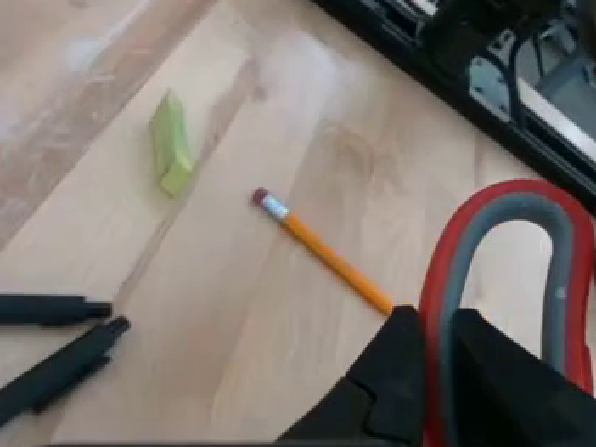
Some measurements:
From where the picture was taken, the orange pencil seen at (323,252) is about 0.293 metres away.
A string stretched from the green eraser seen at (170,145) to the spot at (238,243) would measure 0.055 metres.
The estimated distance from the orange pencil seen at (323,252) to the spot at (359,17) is 0.250 metres.
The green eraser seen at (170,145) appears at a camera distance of 0.265 metres.
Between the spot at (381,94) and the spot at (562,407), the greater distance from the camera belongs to the spot at (381,94).
